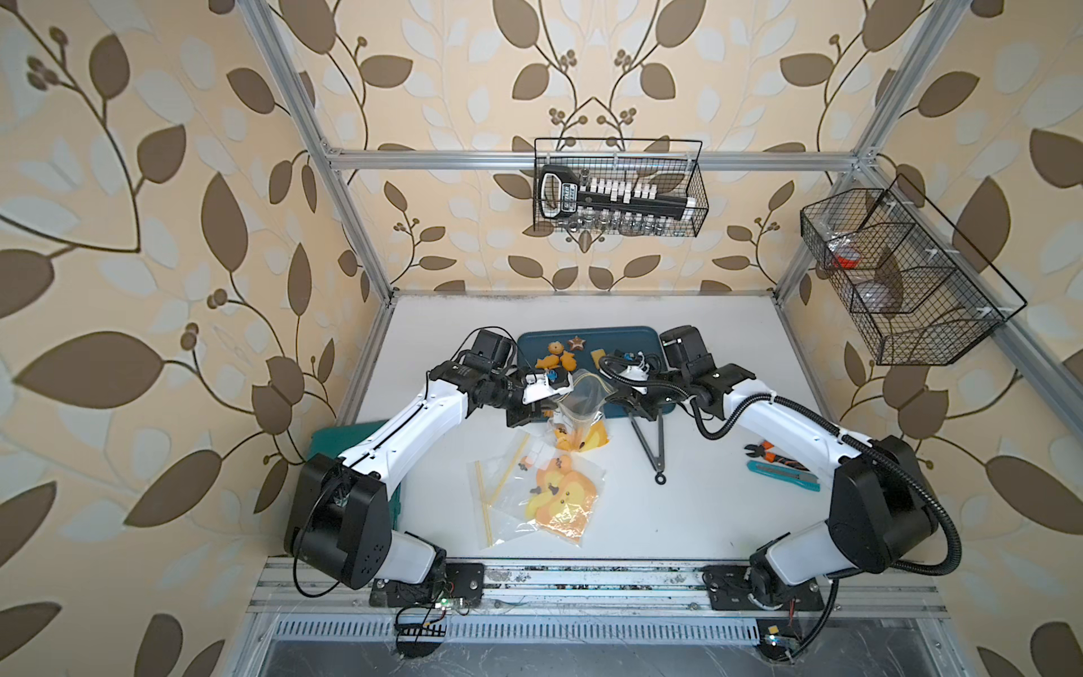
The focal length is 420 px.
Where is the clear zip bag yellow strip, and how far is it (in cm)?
(504, 481), 88.3 cm
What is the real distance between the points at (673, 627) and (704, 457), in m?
0.330
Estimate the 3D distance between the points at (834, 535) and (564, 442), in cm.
50.8
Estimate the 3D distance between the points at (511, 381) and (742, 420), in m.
0.371
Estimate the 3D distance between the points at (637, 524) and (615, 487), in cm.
8.2
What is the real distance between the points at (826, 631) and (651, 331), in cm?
69.7
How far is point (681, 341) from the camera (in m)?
0.660
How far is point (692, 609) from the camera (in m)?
0.730
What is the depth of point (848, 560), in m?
0.474
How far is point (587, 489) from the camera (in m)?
0.858
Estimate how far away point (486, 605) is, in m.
0.735
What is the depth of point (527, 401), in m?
0.728
